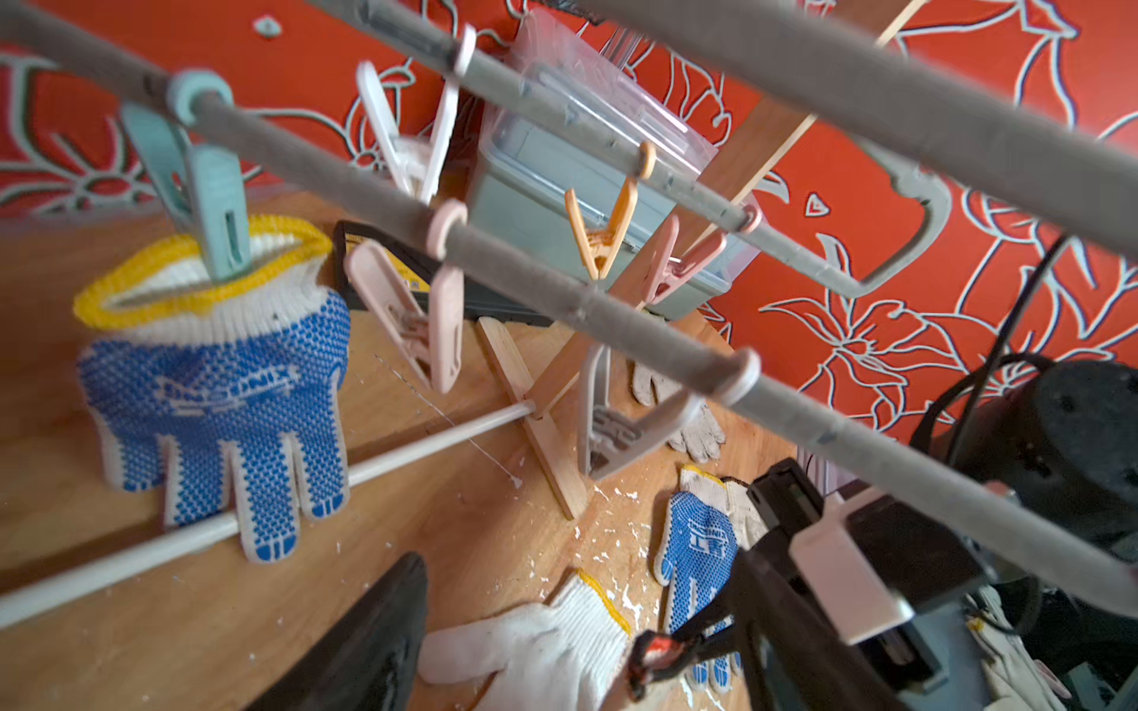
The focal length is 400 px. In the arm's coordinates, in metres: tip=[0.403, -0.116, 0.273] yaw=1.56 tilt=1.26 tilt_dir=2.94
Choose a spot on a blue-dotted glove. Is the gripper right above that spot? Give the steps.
Blue-dotted glove: pixel (215, 394)
Where the gripper would land: (372, 672)
Offset right in the picture ≈ -0.120 m
Offset up in the picture ≈ 0.082 m
Picture right, in the arm's axes = (cos(yaw), sin(yaw)) = (cos(1.56), sin(1.56)) = (0.011, 1.000)
Picture up, in the arm's axes = (-sin(yaw), cos(yaw)) = (-1.000, 0.011)
Move = offset right × picture right + offset up × picture up = -0.120 × (0.011, 1.000) + 0.082 × (-1.000, 0.011) = (-0.083, -0.119) m
Goal = tip + move = (0.403, -0.116) + (-0.083, -0.119) = (0.320, -0.235) m
Length of the move = √((-0.083)² + (-0.119)²) = 0.145 m
Lined up (within 0.02 m)? 0.145 ≥ 0.02, so no
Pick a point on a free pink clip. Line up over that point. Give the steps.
Free pink clip: pixel (406, 314)
Where the gripper would land: (372, 672)
Offset right in the picture ≈ -0.054 m (as if seen from straight overhead; perspective puts the point's pixel right of the landing spot)
Offset up in the picture ≈ 0.073 m
Picture right, in the arm's axes = (cos(yaw), sin(yaw)) = (cos(1.56), sin(1.56)) = (0.011, 1.000)
Picture up, in the arm's axes = (-sin(yaw), cos(yaw)) = (-1.000, 0.011)
Move = offset right × picture right + offset up × picture up = -0.054 × (0.011, 1.000) + 0.073 × (-1.000, 0.011) = (-0.074, -0.053) m
Goal = tip + move = (0.403, -0.116) + (-0.074, -0.053) = (0.329, -0.169) m
Length of the move = √((-0.074)² + (-0.053)²) = 0.091 m
Lined up before the move (within 0.02 m)? 0.091 ≥ 0.02, so no
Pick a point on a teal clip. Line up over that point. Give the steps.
Teal clip: pixel (209, 209)
Where the gripper would land: (372, 672)
Offset right in the picture ≈ -0.120 m
Offset up in the picture ≈ 0.090 m
Picture right, in the arm's axes = (cos(yaw), sin(yaw)) = (cos(1.56), sin(1.56)) = (0.011, 1.000)
Picture up, in the arm's axes = (-sin(yaw), cos(yaw)) = (-1.000, 0.011)
Move = offset right × picture right + offset up × picture up = -0.120 × (0.011, 1.000) + 0.090 × (-1.000, 0.011) = (-0.091, -0.119) m
Goal = tip + move = (0.403, -0.116) + (-0.091, -0.119) = (0.312, -0.235) m
Length of the move = √((-0.091)² + (-0.119)²) = 0.150 m
Lined up before the move (within 0.02 m)? 0.150 ≥ 0.02, so no
